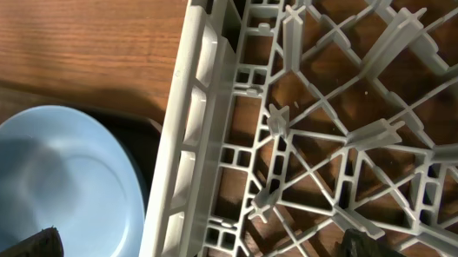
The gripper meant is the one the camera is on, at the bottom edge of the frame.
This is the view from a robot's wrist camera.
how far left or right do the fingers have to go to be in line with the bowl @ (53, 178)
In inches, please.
6.1 inches left
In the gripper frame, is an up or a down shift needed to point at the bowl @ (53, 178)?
down
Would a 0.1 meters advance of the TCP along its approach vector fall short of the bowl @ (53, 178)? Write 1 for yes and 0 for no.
1
